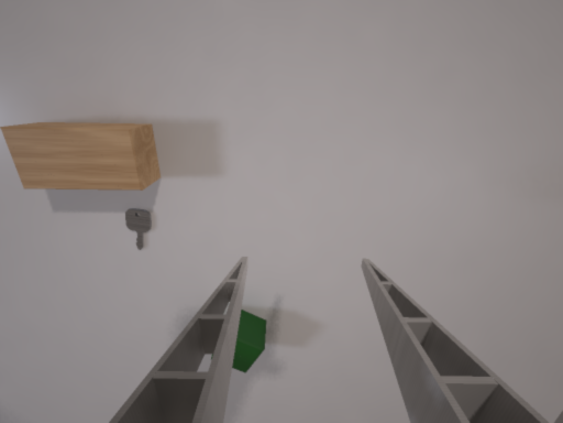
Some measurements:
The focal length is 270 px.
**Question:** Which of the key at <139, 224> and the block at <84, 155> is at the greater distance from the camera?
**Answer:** the key

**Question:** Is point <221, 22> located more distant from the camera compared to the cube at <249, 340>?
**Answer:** nope

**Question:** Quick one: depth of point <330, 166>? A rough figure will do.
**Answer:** roughly 22 centimetres

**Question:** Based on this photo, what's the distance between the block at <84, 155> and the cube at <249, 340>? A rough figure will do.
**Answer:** roughly 20 centimetres

